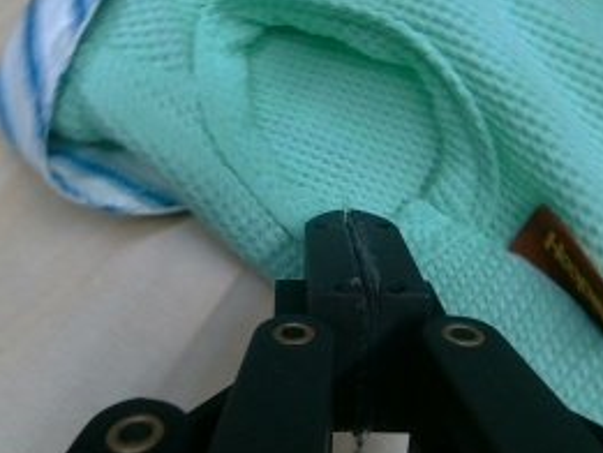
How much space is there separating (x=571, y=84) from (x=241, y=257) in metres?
0.082

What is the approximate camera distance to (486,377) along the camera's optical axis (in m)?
0.062

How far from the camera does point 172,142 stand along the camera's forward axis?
0.101m

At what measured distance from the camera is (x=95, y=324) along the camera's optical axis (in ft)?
0.364

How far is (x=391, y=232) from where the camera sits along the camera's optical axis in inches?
3.67

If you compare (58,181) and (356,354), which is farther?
(58,181)

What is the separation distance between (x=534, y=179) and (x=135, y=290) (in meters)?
0.088

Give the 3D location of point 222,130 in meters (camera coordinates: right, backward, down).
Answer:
(-0.017, -0.105, -0.020)

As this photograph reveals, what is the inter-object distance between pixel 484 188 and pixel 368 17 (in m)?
0.044

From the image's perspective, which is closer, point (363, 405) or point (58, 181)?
point (363, 405)

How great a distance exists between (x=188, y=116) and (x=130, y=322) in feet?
0.154

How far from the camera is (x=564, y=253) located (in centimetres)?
9.6

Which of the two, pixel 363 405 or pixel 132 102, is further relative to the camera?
pixel 132 102

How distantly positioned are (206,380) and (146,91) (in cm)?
6.3

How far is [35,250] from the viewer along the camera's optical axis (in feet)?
0.379

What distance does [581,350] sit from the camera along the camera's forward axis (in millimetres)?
93

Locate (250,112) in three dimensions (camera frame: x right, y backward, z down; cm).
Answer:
(-1.2, -11.3, -2.6)

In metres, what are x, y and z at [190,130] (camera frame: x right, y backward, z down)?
(-0.023, -0.103, -0.020)

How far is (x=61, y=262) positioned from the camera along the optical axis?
115 mm

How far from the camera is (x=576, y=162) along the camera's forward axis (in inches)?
3.82

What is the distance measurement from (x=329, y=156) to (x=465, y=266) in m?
0.037
